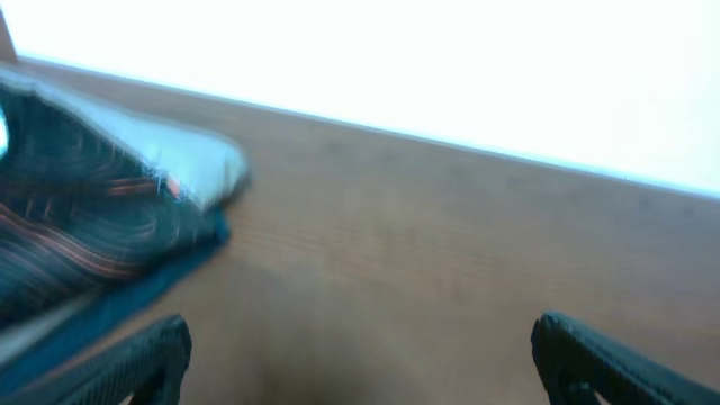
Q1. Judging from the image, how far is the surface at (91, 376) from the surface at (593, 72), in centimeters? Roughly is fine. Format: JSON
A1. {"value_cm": 68}

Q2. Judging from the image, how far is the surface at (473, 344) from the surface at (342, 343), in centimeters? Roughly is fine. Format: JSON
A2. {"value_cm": 12}

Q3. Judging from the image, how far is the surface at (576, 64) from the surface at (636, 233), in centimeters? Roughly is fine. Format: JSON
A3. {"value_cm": 27}

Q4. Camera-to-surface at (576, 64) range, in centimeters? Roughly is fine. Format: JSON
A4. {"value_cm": 55}

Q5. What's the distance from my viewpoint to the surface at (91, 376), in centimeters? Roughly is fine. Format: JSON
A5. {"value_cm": 6}

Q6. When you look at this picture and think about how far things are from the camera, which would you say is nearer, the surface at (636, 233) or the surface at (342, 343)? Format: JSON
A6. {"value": "surface at (342, 343)"}

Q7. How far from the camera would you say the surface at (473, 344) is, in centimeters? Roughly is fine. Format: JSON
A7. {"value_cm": 32}

